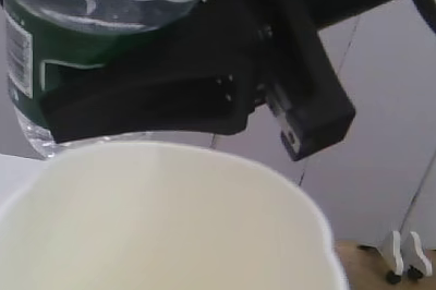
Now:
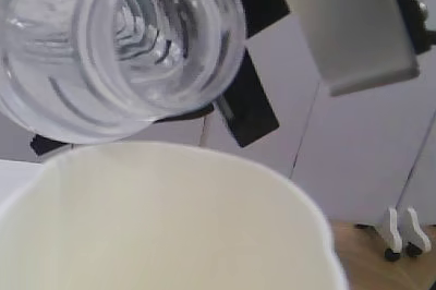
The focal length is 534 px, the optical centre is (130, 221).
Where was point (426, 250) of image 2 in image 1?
[427, 274]
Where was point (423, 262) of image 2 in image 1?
[423, 285]
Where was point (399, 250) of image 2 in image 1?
[401, 272]
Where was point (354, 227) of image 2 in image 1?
[357, 248]
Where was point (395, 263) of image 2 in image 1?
[396, 285]
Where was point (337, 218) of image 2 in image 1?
[340, 237]
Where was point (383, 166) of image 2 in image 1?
[389, 188]
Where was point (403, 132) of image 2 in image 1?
[411, 156]
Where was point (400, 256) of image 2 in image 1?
[401, 279]
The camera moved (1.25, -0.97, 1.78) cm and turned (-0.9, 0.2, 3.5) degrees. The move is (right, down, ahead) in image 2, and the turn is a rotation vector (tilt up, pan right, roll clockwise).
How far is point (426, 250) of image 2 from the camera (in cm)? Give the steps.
Match in image 1: (427, 274)
Lens distortion: too large to triangulate
Depth ~ 217.0 cm
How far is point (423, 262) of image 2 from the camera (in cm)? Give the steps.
Match in image 1: (423, 285)
Lens distortion: small
Corrected for the turn = (423, 285) rotated by (0.9, -0.2, -3.5) degrees = (423, 259)
Shift in y = 259 - 262 = -3 px, too small to triangulate
Depth ~ 212.6 cm
